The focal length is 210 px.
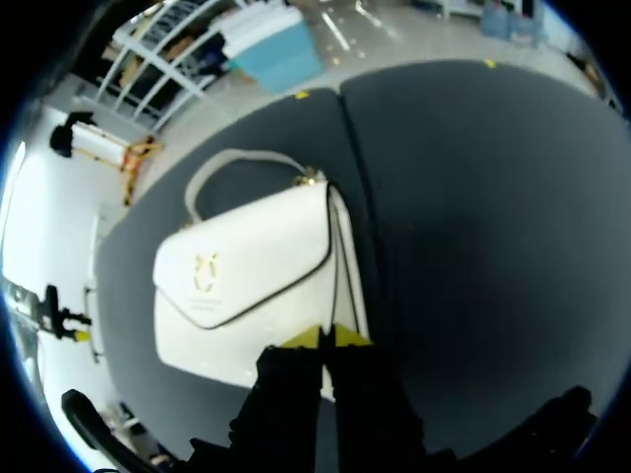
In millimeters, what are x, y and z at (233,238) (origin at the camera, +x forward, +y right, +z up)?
(141, -67, 5)

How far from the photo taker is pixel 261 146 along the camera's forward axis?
0.216 m

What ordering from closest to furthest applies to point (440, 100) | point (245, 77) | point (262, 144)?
point (440, 100), point (262, 144), point (245, 77)

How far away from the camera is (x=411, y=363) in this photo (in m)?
0.132

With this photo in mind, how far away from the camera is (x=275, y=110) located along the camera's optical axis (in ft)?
0.728

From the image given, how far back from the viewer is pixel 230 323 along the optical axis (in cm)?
13.5

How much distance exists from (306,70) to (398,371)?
174.4 cm

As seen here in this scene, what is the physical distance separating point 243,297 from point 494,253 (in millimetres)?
190

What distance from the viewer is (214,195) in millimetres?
229

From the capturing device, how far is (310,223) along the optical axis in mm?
125

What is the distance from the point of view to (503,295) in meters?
0.115

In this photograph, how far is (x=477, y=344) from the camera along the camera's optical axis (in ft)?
0.381

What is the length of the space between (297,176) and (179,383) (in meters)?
0.343

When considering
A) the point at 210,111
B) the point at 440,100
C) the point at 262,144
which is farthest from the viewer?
the point at 210,111

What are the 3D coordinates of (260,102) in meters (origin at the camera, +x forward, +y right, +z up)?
(1.369, -0.533, 1.166)

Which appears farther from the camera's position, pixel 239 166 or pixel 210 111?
pixel 210 111

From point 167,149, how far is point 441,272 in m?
3.033

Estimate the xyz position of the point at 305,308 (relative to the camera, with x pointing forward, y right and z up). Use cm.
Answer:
(12.1, -1.2, -3.8)

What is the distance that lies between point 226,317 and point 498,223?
22.2 cm

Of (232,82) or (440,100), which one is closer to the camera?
(440,100)

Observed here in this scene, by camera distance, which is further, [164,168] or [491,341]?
[164,168]

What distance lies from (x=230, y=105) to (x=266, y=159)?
2.016 m

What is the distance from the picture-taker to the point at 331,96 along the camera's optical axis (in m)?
0.197
